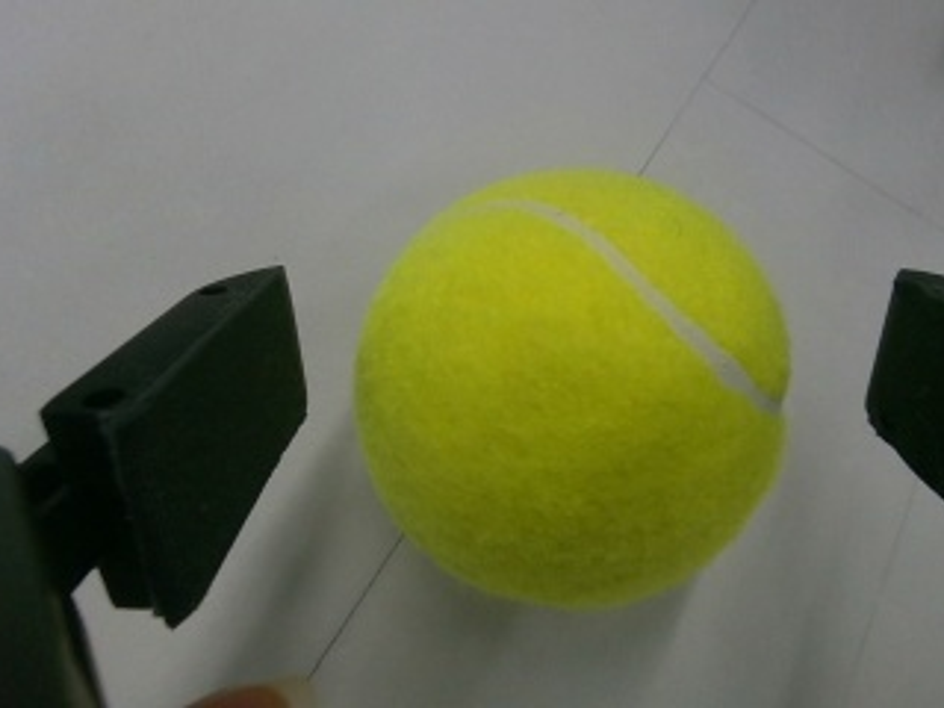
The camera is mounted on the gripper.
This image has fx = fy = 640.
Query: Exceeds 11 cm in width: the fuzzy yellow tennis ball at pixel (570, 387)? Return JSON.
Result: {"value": false}
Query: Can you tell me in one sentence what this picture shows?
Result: A yellow tennis ball sits on a pale surface with thin dark lines, between two dark gripper jaws, with what looks like a fingertip at the bottom edge.
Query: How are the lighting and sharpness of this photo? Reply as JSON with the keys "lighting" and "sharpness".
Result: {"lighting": "dim and soft, with faint shadows", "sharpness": "slightly soft and grainy"}
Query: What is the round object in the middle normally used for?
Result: It is normally hit back and forth with rackets in a game of tennis.
